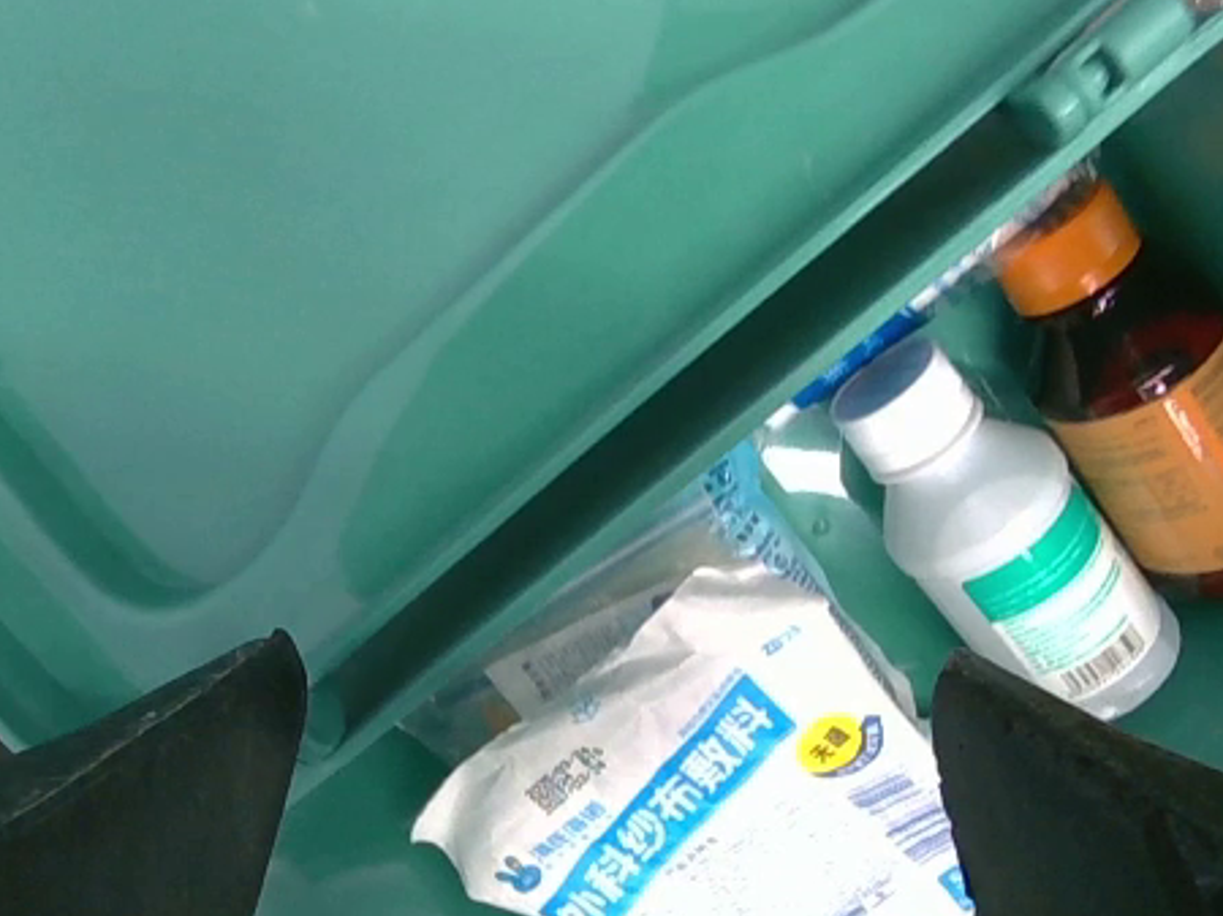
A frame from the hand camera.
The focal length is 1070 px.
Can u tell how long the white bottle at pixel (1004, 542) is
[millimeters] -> 104 millimeters
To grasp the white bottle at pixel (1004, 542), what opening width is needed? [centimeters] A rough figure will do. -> 4 centimeters
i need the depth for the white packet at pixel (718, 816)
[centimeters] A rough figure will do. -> 22 centimeters
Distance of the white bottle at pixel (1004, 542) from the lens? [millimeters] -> 235 millimeters
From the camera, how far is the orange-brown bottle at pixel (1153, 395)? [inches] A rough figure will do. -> 9 inches
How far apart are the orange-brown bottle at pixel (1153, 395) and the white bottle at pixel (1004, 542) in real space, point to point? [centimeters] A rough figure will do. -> 4 centimeters
